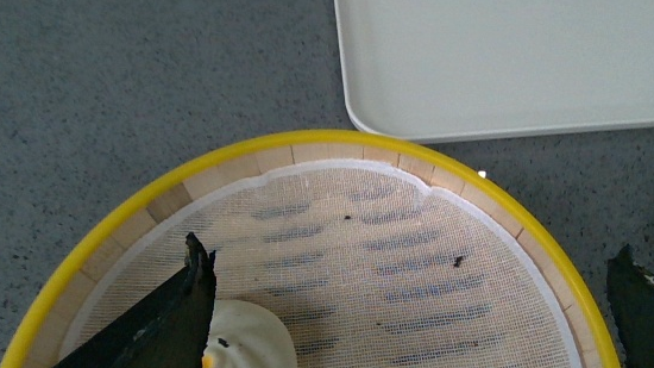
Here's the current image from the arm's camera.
### How far ahead along the tool axis is the white tray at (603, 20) from the TCP (inches)? Tell me briefly.
Estimated 12.1 inches.

### The white tray - right of the hand or not?
yep

